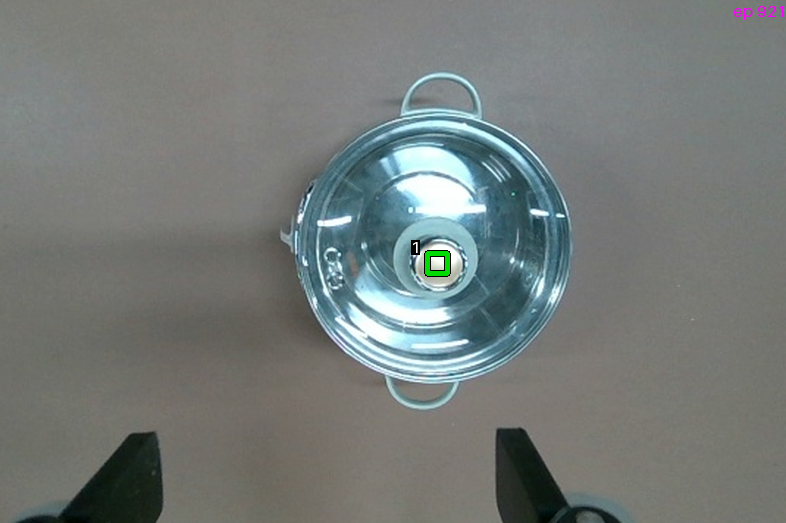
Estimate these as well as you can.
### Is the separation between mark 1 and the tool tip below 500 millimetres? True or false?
true

